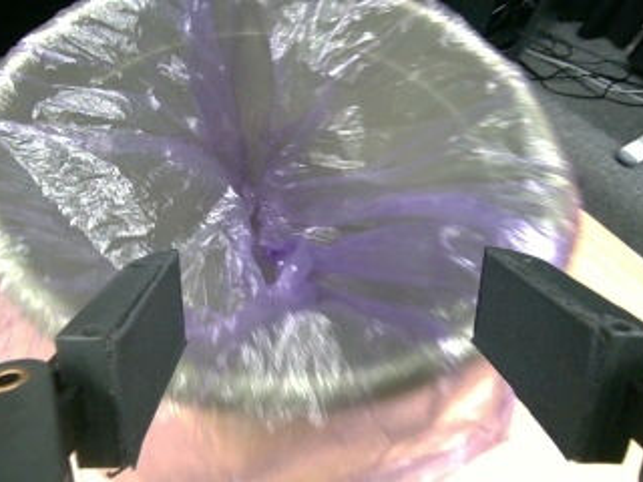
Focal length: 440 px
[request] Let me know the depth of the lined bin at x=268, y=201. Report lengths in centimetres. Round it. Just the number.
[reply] 29
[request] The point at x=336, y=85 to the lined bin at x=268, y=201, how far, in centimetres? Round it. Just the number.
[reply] 9
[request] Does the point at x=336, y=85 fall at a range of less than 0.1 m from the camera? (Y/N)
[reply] N
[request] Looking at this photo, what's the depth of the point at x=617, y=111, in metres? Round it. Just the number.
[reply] 1.62
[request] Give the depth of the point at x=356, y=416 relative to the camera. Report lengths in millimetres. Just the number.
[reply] 119
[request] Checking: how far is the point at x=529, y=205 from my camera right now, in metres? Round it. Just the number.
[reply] 0.16
